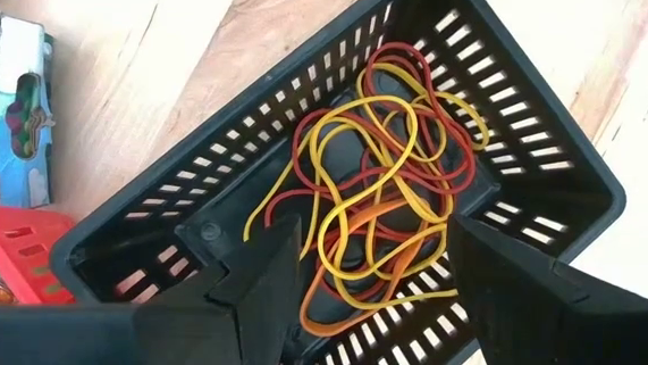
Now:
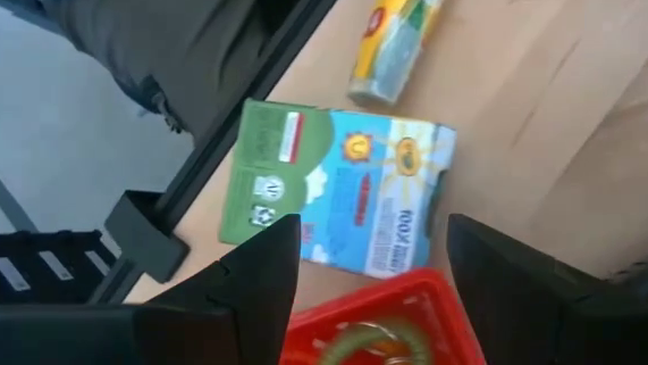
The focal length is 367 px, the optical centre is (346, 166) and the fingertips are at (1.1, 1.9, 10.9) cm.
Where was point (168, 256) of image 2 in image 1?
out of view
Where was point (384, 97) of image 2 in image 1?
out of view
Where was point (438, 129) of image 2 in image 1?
[1, 20]
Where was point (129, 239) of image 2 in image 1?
out of view
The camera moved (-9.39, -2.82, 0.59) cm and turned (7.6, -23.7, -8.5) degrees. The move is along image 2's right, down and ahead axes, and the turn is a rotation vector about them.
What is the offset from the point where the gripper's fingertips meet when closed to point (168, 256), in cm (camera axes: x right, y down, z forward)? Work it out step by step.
In image 1: out of view, so can't triangulate
Estimated depth ≈ 22.1 cm
Right of the camera = (x - centre x) · depth / focal length = (168 - 346) · 22.1 / 367 = -10.7 cm
Down from the camera = (y - centre y) · depth / focal length = (256 - 166) · 22.1 / 367 = 5.4 cm
From the fingertips = (right, down, depth) - fingertips = (-10.7, 5.4, 22.1) - (1.1, 1.9, 10.9) = (-11.8, 3.5, 11.2) cm
If I closed now, would that point be between the fingertips? no
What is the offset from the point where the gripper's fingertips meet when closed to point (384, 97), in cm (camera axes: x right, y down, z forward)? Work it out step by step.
In image 1: out of view, so can't triangulate
Estimated depth ≈ 17.6 cm
Right of the camera = (x - centre x) · depth / focal length = (384 - 346) · 17.6 / 367 = 1.8 cm
Down from the camera = (y - centre y) · depth / focal length = (97 - 166) · 17.6 / 367 = -3.3 cm
From the fingertips = (right, down, depth) - fingertips = (1.8, -3.3, 17.6) - (1.1, 1.9, 10.9) = (0.7, -5.2, 6.7) cm
If I closed now, would that point be between the fingertips? no
